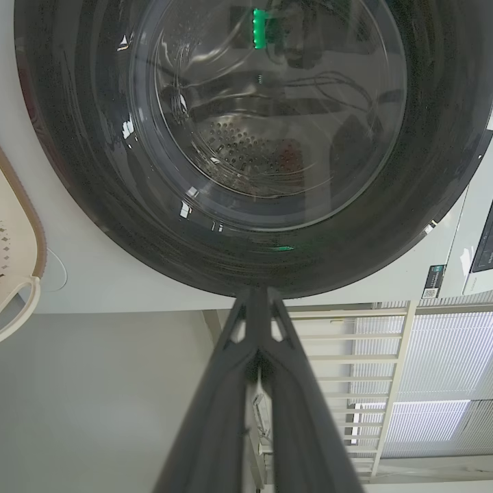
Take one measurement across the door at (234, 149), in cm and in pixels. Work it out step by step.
Actual size ≈ 47.3 cm
Edge pixels: (44, 149), (477, 149)
Apparent size = 477 − 44 = 433 px
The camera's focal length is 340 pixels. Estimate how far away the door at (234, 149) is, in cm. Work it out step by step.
Depth = focal length × actual size ÷ apparent size = 340 × 47.3 ÷ 433 = 37.1 cm
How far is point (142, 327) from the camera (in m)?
1.058
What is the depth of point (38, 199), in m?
0.447
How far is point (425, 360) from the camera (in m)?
2.156
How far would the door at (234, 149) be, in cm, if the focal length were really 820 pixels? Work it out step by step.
Depth = focal length × actual size ÷ apparent size = 820 × 47.3 ÷ 433 = 89.6 cm
